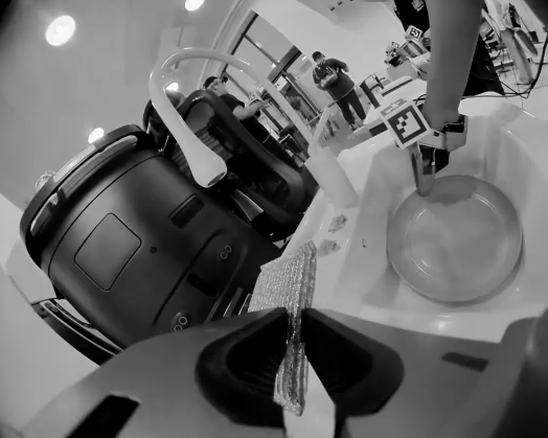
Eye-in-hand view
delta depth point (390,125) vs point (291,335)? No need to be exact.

Depth difference is 12 cm.

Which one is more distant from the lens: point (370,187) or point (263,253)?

Point (263,253) lies farther out.

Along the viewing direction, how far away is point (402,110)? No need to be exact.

It's 19 cm away.

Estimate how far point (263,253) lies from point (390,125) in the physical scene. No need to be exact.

It's about 50 cm.

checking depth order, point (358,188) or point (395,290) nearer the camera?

Point (395,290) is the nearer one.

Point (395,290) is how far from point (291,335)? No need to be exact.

I get 24 cm.

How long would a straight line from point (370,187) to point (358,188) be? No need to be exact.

3 cm or so.

